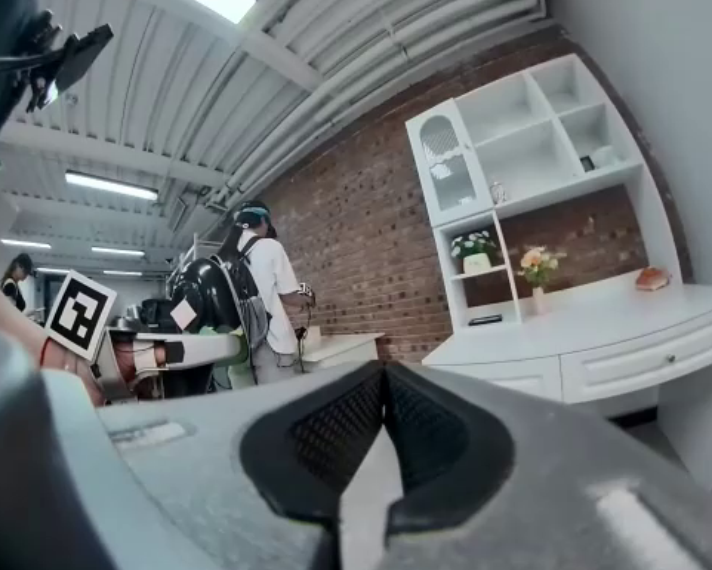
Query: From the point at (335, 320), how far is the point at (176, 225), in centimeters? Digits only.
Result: 344.0
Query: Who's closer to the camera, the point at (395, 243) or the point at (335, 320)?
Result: point at (395, 243)
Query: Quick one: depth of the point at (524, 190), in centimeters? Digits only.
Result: 87.8
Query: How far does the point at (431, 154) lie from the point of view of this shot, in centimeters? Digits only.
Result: 95.3
